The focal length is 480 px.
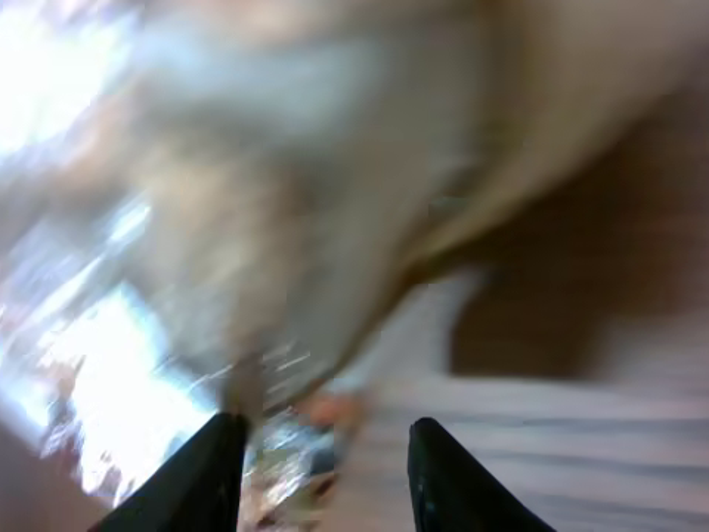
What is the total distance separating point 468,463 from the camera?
7.3cm

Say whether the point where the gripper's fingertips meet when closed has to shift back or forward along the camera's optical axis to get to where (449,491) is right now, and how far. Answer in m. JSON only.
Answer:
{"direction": "back", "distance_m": 0.028}

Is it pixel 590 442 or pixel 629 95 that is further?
pixel 590 442

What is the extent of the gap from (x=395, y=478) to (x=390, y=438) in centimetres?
1.3

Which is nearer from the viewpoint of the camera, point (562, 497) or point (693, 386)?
point (693, 386)

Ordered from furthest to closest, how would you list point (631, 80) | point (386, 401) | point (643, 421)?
point (386, 401) → point (643, 421) → point (631, 80)

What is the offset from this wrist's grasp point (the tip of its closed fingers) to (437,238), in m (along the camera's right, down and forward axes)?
(0.022, -0.040, 0.005)

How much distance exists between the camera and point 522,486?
11.5 cm

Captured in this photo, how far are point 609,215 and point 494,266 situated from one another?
22 millimetres

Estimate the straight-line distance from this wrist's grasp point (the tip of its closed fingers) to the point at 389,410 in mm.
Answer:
29

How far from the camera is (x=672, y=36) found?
0.240 ft

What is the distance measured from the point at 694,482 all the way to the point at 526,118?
0.080 meters

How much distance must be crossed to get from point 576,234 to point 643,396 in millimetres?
36

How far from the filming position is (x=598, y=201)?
8.6cm

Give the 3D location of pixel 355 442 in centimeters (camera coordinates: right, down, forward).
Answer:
(0.0, 4.7, 12.9)

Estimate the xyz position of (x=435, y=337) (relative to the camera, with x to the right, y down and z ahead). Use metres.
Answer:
(0.018, 0.016, 0.108)

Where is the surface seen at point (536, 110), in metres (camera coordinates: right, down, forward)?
(0.031, -0.027, 0.084)

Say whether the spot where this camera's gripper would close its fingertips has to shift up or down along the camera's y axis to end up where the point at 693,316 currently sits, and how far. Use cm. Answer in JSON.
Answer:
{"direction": "up", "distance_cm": 2.5}

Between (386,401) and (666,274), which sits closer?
(666,274)

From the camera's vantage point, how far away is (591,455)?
0.344 feet

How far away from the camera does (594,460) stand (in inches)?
4.14

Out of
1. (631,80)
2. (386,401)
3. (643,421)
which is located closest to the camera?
(631,80)

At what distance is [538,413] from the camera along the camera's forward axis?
10.6 cm

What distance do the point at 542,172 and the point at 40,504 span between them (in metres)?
0.267

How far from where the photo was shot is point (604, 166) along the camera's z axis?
0.274 feet

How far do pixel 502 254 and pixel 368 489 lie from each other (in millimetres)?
79

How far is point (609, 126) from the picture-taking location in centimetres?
8.1
